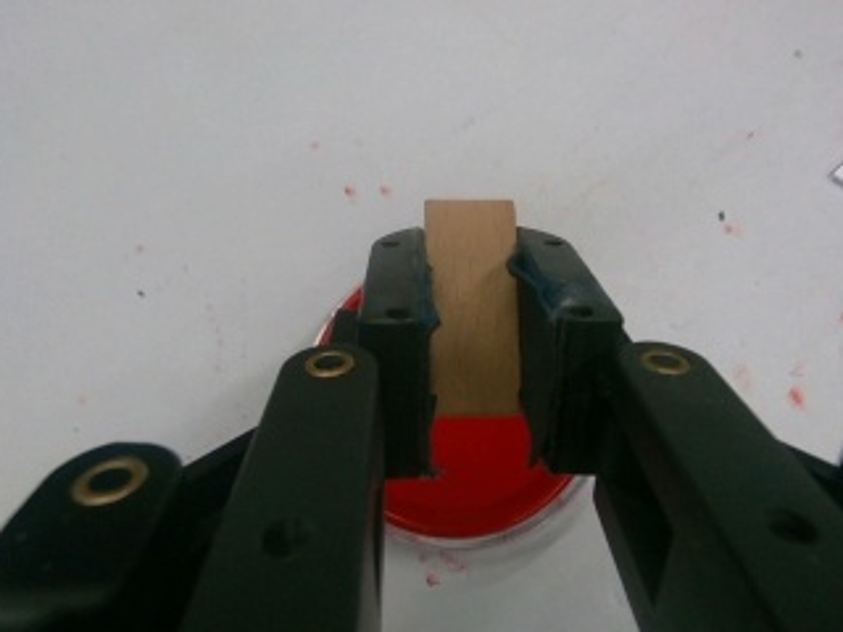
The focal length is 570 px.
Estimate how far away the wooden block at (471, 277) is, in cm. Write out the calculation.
Actual size: about 4.1 cm
Endpoints: (469, 200), (475, 413)
Size in pixels = sqrt((475 - 469)^2 + (413 - 200)^2) = 213 px
Distance = focal length * actual size / size in pixels = 570 * 4.1 / 213 = 11.0 cm
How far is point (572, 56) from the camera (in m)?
0.206
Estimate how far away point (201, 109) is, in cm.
20.9
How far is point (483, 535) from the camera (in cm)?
13.5
